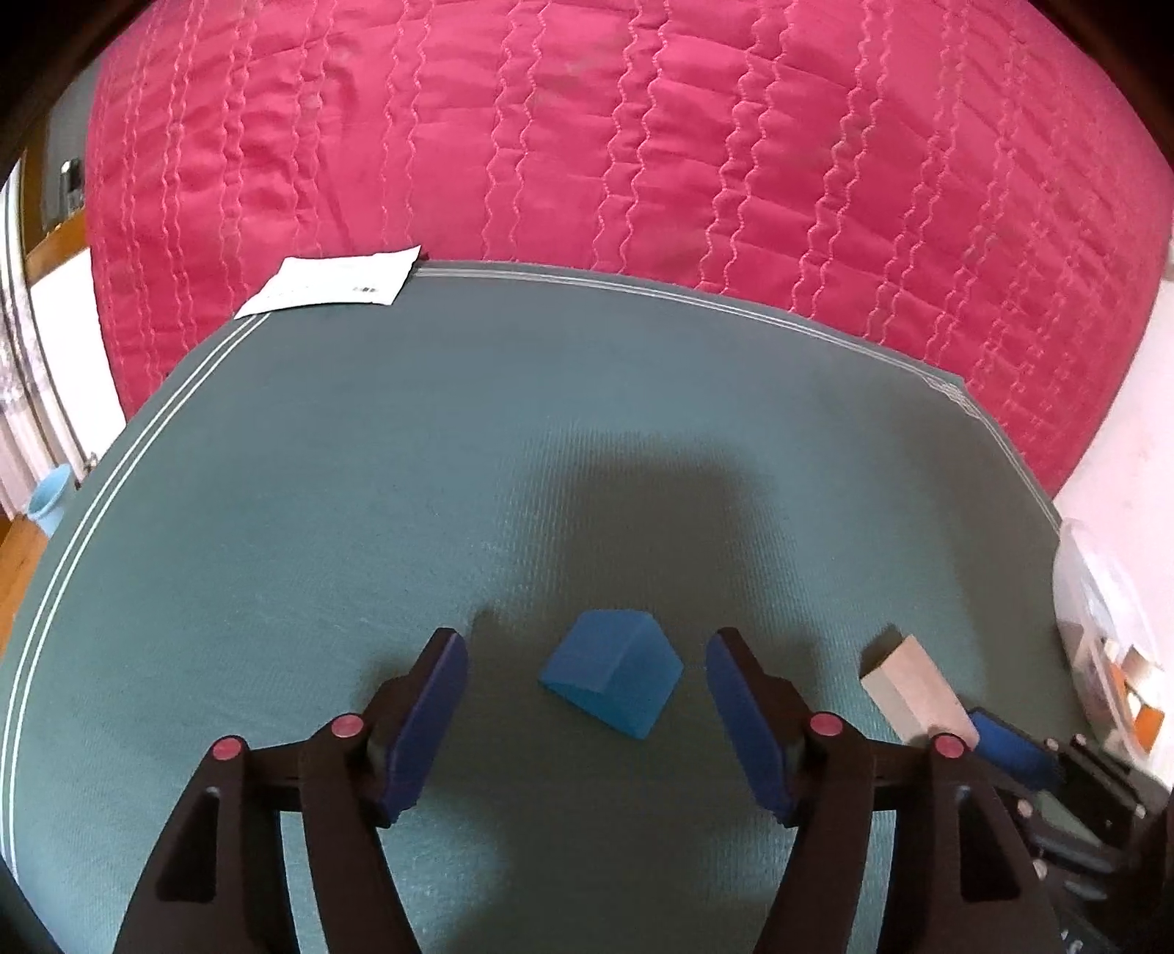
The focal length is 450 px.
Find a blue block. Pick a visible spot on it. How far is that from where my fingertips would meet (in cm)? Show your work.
Where the fingertips would meet: pixel (589, 632), depth ~ 13.1 cm
Blue block: pixel (613, 667), depth ~ 11.7 cm
Ahead = object depth - fingertip depth = 11.7 - 13.1 = -1.4 cm
Right of the fingertips ~ 0.7 cm
Down from the fingertips ~ 0.6 cm
Total distance = sqrt(ahead**2 + right**2 + down**2) = sqrt((-1.4)**2 + 0.7**2 + 0.6**2) = 1.7 cm
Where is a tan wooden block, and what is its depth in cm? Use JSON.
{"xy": [907, 687], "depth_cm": 12.7}
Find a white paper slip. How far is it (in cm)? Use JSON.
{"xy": [373, 279], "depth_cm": 29.6}
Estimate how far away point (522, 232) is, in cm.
34.2
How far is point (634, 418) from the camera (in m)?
0.224
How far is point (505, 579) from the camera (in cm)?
15.2
